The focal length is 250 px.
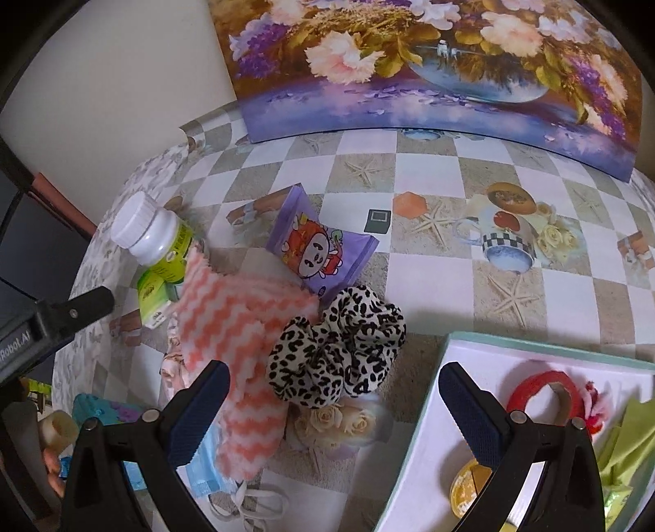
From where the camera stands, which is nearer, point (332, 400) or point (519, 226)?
point (332, 400)

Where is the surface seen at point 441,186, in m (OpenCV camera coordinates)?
(0.101, -0.093, 0.202)

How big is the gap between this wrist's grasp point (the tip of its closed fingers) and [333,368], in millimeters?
14

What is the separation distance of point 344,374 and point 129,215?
202 mm

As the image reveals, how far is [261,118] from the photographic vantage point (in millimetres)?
273

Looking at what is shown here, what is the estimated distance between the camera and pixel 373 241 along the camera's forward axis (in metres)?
0.156

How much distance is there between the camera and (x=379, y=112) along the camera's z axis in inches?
9.35

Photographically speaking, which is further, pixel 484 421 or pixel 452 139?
pixel 452 139

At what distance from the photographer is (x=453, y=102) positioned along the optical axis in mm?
199

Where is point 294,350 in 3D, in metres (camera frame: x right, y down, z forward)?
(-0.020, 0.033, 0.130)

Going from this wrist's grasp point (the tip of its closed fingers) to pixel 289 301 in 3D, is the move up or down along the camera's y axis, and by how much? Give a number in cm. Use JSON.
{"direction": "up", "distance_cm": 2.7}

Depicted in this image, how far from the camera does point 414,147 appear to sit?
0.229 meters

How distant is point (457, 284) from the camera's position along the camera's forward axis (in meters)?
0.167

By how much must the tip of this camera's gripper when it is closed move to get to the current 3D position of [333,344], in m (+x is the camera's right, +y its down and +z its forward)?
(0.000, -0.002, 0.021)

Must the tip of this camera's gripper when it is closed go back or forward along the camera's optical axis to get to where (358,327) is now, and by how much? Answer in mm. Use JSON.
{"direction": "forward", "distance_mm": 22}

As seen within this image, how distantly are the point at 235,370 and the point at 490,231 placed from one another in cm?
21.7

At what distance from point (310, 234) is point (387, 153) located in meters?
0.146

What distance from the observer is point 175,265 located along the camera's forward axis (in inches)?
7.77

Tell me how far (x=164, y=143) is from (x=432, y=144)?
1.884ft

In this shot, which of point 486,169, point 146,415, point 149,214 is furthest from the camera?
point 486,169

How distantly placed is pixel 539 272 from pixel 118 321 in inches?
18.55

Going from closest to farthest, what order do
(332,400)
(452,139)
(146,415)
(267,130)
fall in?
1. (146,415)
2. (332,400)
3. (452,139)
4. (267,130)

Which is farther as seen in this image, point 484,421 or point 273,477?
point 273,477

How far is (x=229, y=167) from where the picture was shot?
302 mm

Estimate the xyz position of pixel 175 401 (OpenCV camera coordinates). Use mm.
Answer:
(-54, 39, 68)

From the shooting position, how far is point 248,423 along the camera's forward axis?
0.138 metres

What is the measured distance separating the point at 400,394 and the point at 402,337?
0.039m
